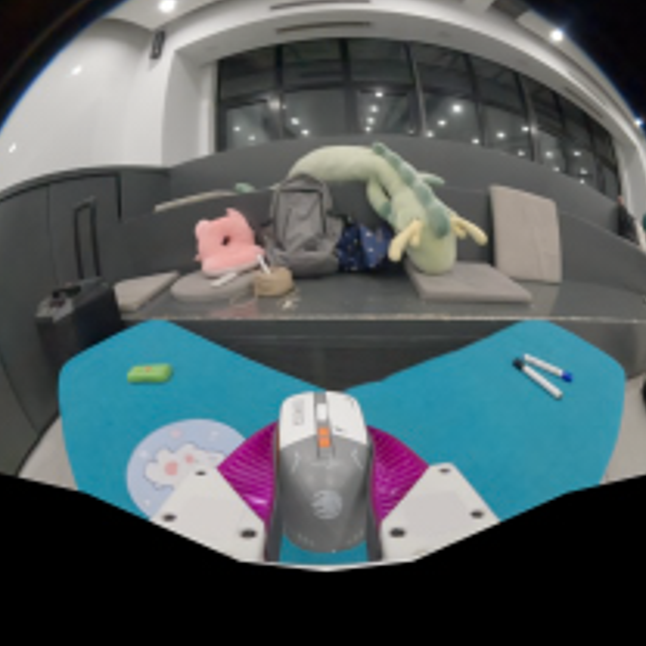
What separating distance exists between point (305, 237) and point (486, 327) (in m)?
0.752

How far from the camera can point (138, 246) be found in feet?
4.295

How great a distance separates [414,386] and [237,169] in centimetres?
182.4

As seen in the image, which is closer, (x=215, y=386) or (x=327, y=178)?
(x=215, y=386)

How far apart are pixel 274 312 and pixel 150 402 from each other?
0.473 metres

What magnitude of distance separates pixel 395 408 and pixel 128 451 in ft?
1.454

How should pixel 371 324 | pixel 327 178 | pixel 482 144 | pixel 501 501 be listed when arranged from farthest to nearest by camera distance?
1. pixel 482 144
2. pixel 327 178
3. pixel 371 324
4. pixel 501 501

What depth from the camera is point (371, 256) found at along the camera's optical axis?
1.041 metres

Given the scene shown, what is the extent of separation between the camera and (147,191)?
1.430 meters

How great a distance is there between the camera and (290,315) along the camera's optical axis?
793mm

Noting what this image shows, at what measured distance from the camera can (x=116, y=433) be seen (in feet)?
1.112

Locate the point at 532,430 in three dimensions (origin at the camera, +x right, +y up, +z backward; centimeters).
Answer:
(33.4, -17.0, -30.7)

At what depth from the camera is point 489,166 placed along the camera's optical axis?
1390 mm

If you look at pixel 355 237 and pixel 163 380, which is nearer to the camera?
pixel 163 380

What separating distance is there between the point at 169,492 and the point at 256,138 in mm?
2928

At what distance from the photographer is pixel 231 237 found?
1.202m

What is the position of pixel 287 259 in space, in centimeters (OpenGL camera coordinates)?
(-14.1, 25.2, -105.1)

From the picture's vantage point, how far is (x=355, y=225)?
110.2 cm

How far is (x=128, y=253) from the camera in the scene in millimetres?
1326

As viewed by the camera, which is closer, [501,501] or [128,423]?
[501,501]

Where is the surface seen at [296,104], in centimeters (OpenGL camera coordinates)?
(-27.6, 221.7, -206.3)

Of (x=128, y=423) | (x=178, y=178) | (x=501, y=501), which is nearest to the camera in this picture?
(x=501, y=501)

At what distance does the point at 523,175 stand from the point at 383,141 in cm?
109.7
